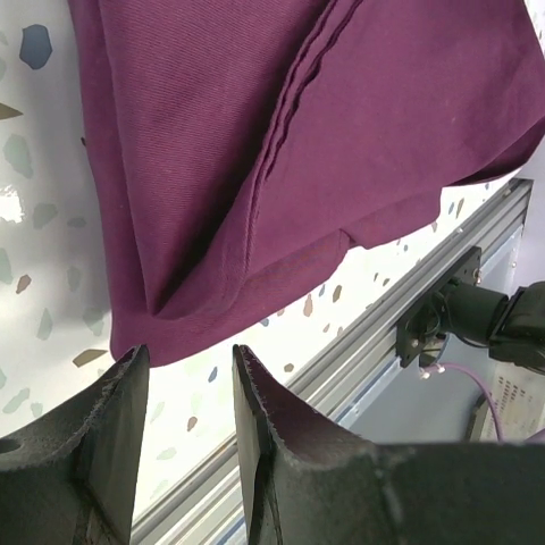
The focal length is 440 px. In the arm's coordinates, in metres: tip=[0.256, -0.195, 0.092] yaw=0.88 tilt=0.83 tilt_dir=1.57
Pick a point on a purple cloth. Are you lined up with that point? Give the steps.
Purple cloth: at (268, 136)
Going straight down, the gripper lands at: (134, 313)
Error right in the image ≈ 0.037 m
Error up in the image ≈ 0.067 m
Image right, in the arm's axes = (cos(yaw), sin(yaw)) = (cos(0.88), sin(0.88)) = (0.637, 0.771)
Image up, in the arm's axes = (-sin(yaw), cos(yaw)) = (-0.771, 0.637)
Move = error right × image right + error up × image up = 0.037 × (0.637, 0.771) + 0.067 × (-0.771, 0.637) = (-0.028, 0.071) m
Goal = tip + move = (0.256, -0.195) + (-0.028, 0.071) = (0.228, -0.124) m
Distance to move = √((-0.028)² + 0.071²) = 0.076 m
Lined up (within 0.02 m)? 0.076 ≥ 0.02, so no
